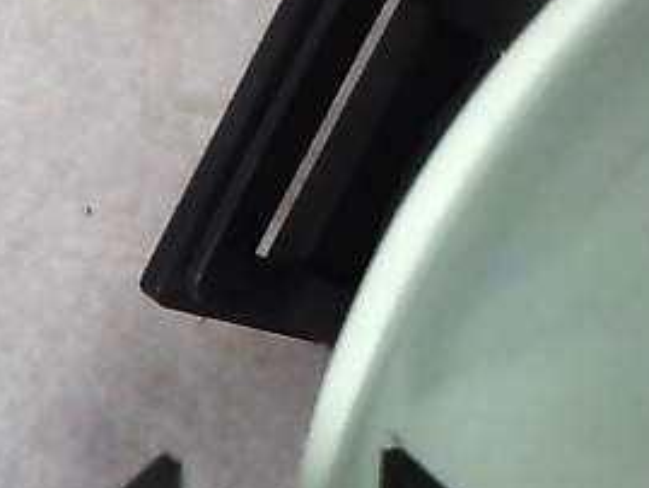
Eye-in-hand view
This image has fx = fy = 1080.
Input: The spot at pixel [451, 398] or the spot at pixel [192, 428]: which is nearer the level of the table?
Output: the spot at pixel [192, 428]
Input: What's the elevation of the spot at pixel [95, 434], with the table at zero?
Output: approximately 0.0 cm
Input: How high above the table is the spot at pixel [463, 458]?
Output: approximately 14.1 cm
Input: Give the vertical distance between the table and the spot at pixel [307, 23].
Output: approximately 9.4 cm
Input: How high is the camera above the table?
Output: approximately 27.7 cm
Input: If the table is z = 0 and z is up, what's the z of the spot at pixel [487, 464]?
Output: approximately 13.7 cm
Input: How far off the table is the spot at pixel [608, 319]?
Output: approximately 12.7 cm
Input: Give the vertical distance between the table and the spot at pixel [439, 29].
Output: approximately 5.6 cm
